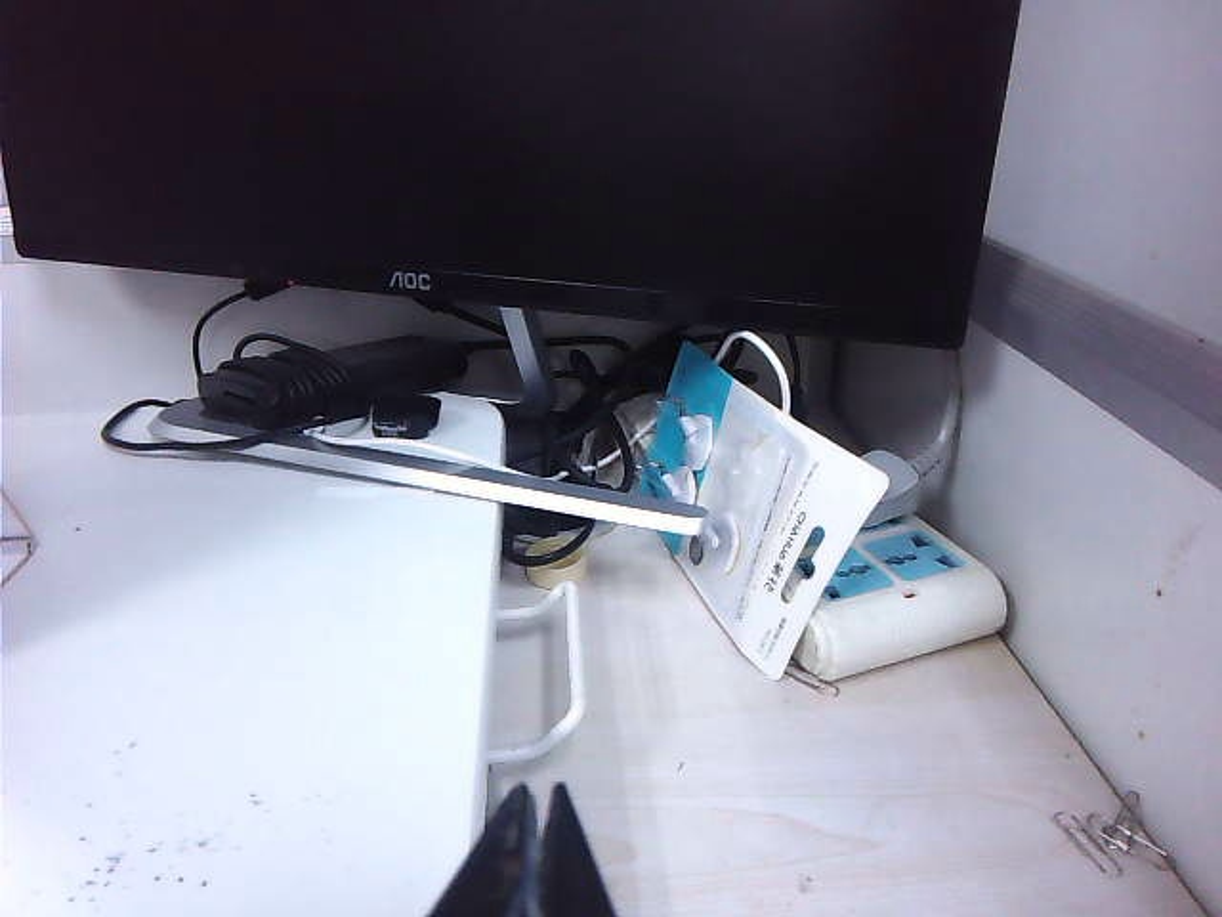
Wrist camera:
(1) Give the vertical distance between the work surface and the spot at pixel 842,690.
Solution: 0 millimeters
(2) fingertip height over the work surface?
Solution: 181 millimeters
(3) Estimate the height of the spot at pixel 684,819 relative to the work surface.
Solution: 0 millimeters
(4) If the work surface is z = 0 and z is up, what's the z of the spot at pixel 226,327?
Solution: 89 millimeters
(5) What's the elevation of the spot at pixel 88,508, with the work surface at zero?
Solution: 60 millimeters
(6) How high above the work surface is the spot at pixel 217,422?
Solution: 73 millimeters
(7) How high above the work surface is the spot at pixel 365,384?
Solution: 81 millimeters
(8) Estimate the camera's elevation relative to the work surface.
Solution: 256 millimeters
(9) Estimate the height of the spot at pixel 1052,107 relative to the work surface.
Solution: 228 millimeters
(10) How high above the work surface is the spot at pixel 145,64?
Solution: 247 millimeters
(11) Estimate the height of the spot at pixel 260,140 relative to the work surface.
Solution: 210 millimeters
